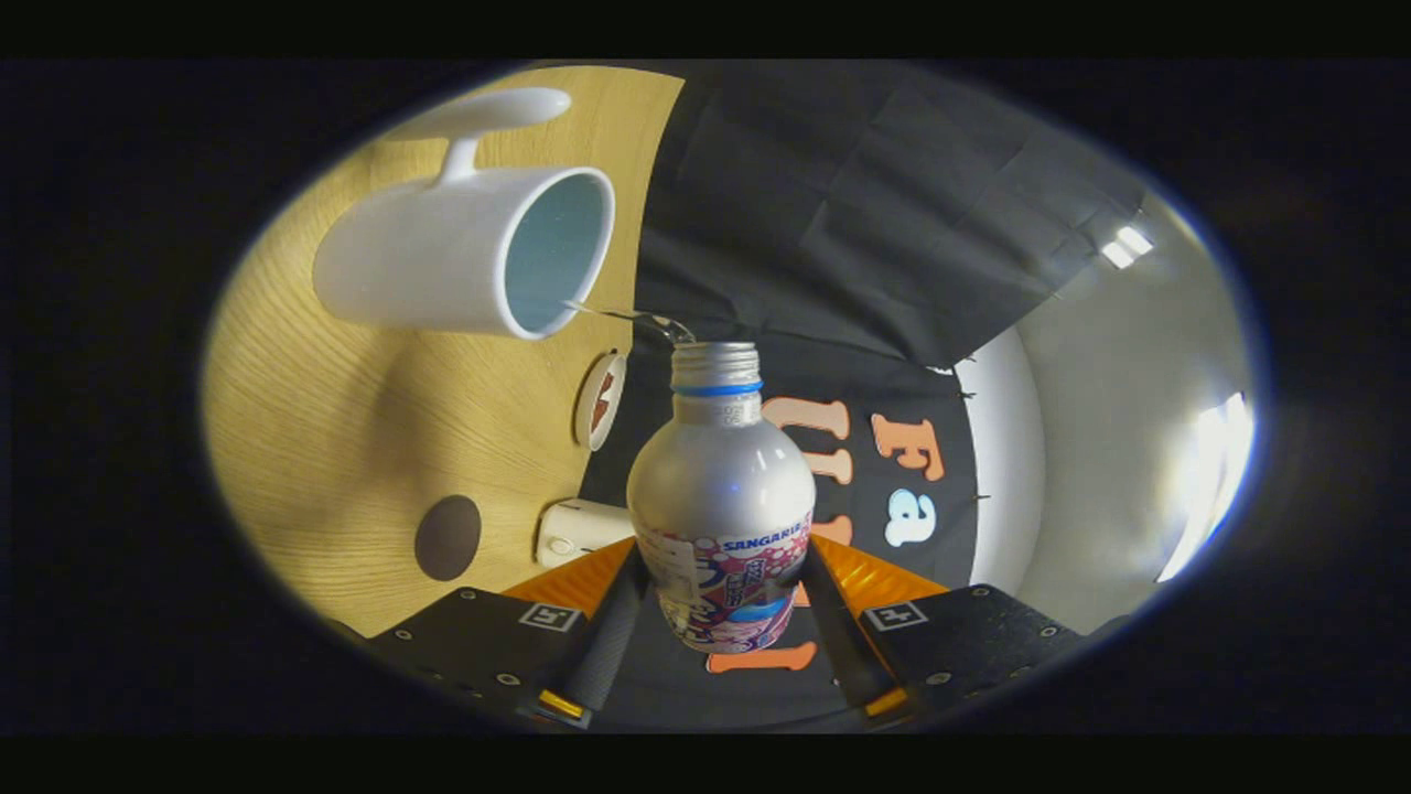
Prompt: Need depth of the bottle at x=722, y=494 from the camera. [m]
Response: approx. 0.098 m

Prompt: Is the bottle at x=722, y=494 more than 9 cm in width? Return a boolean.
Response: false

